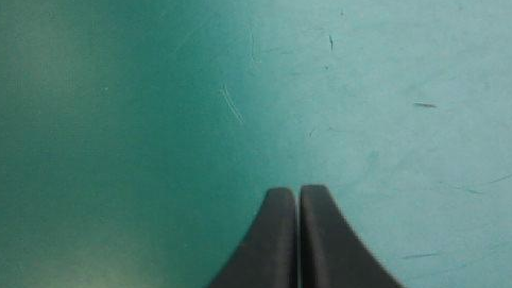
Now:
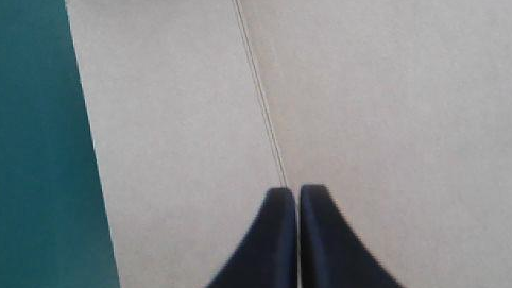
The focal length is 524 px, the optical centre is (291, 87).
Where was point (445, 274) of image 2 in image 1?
[425, 7]
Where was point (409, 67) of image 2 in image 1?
out of view
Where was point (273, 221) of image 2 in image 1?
on the gripper
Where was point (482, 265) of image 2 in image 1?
out of view
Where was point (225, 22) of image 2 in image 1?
out of view
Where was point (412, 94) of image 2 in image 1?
out of view
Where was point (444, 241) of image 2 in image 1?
out of view
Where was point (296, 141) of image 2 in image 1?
out of view
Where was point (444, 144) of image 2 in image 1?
out of view
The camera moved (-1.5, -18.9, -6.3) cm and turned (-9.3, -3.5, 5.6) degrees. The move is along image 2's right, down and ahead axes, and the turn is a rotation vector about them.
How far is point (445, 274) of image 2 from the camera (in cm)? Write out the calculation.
In image 1: (425, 7)
Lens distortion: small
Corrected for the turn = (425, 7) rotated by (9.3, 3.5, -5.6) degrees = (453, -101)
Parallax in y = -101 − 274 = -375 px
Pixels from centre = -101 − 87 = -188 px
Depth = (focal length × move down − pixels from centre × move ahead) ÷ parallax = (524 × (-18.9) − (-188) × (-6.3)) ÷ (-375) = (-9903.6 − 1184.4) ÷ (-375) = -11088 ÷ (-375) = 29.6 cm
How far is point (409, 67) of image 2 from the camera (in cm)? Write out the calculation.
In image 1: out of view, so can't triangulate
Depth ≈ 31.8 cm
